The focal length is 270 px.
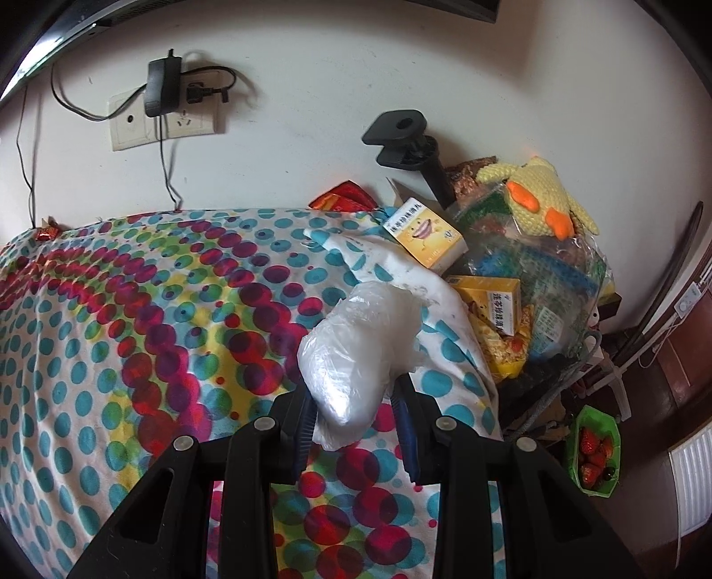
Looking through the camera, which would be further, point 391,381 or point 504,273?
point 504,273

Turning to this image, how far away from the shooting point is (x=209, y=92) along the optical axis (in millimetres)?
211

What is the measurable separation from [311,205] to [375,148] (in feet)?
0.405

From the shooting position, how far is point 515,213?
288mm

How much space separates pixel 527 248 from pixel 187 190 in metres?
0.474

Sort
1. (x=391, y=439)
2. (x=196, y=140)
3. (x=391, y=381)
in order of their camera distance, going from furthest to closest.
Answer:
(x=196, y=140), (x=391, y=439), (x=391, y=381)

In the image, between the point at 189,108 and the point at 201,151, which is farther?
the point at 201,151

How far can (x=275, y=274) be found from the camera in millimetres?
276

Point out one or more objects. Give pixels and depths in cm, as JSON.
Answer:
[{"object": "polka-dot table", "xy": [134, 312], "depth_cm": 21.0}, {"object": "black clamp stand", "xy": [410, 143], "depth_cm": 25.0}, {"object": "knitted yellow duck", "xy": [541, 201], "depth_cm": 25.3}]

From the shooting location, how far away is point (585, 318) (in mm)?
274

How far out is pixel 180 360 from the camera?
19.1 cm

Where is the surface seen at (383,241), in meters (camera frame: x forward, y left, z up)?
(0.300, -0.032, 0.068)

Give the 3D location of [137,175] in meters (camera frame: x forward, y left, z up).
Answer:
(0.273, 0.318, 0.185)

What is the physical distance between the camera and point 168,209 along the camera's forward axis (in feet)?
1.084

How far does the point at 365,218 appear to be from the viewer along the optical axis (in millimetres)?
366

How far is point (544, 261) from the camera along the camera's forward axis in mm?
290

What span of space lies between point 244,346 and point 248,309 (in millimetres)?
40

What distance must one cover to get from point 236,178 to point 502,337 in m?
0.383
